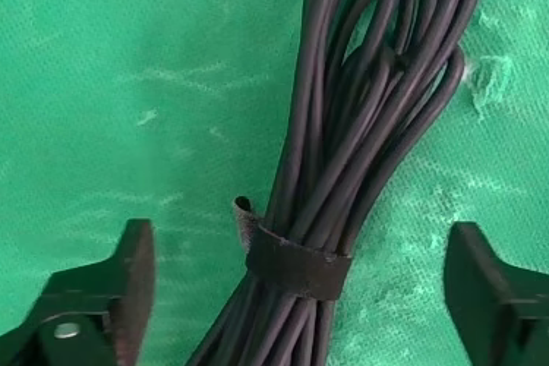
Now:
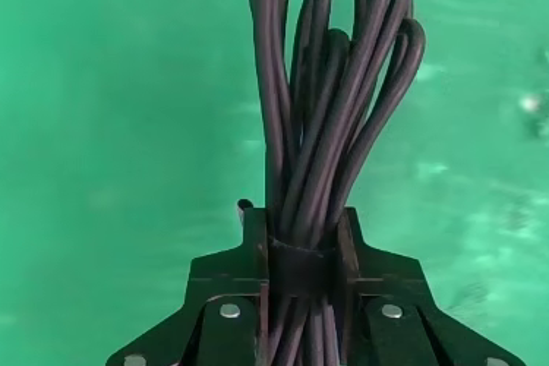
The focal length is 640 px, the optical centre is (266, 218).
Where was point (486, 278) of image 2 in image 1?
[414, 269]
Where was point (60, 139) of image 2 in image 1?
out of view
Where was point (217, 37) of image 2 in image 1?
out of view
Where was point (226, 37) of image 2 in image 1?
out of view
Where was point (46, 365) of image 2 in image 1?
out of view
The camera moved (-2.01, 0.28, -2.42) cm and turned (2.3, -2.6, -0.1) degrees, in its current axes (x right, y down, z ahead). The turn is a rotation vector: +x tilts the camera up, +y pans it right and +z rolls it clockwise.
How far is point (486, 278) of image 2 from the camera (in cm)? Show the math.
Same point in image 1: (414, 269)
Lens distortion: small
Without the rotation = (414, 269) rotated by (-2.3, 2.6, 0.1) degrees = (446, 296)
Shift in x = 446 − 486 = -40 px
Pixels from centre = 446 − 266 = 180 px
Depth = (focal length × move right − pixels from centre × move ahead) ÷ shift = (640 × (-2.01) − 180 × (-2.42)) ÷ (-40) = (-1286.4 − (-435.6)) ÷ (-40) = -850.8 ÷ (-40) = 21.3 cm
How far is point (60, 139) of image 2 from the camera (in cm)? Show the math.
Same point in image 1: out of view, so can't triangulate
Depth by eye ≈ 20.0 cm
